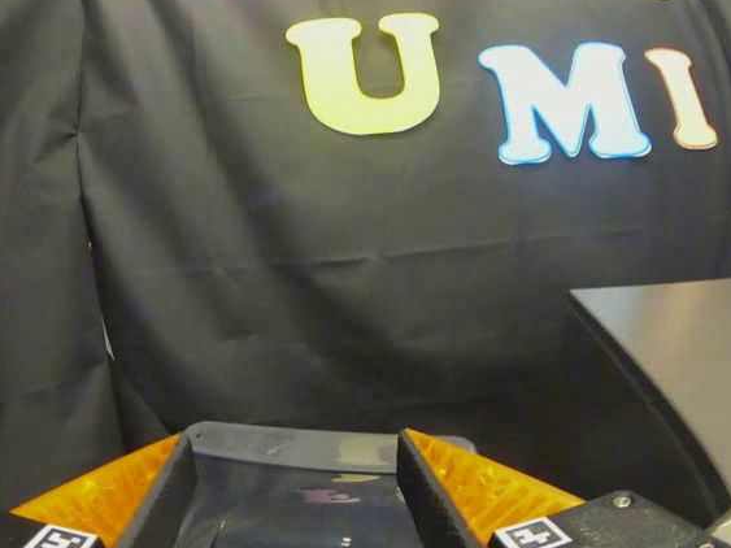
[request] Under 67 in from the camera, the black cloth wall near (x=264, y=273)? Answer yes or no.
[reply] Yes.
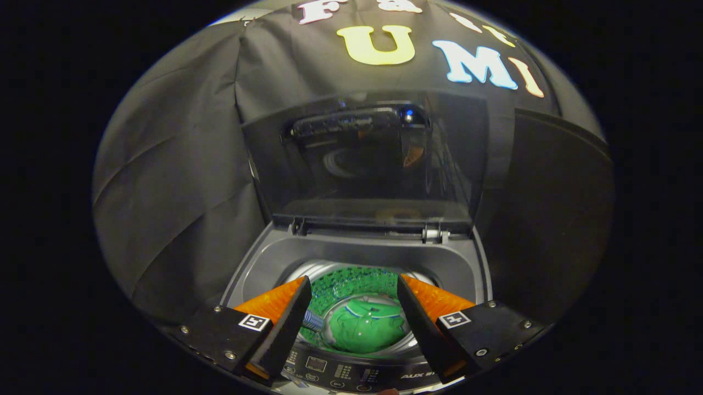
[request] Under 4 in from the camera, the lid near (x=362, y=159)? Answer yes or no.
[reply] No.
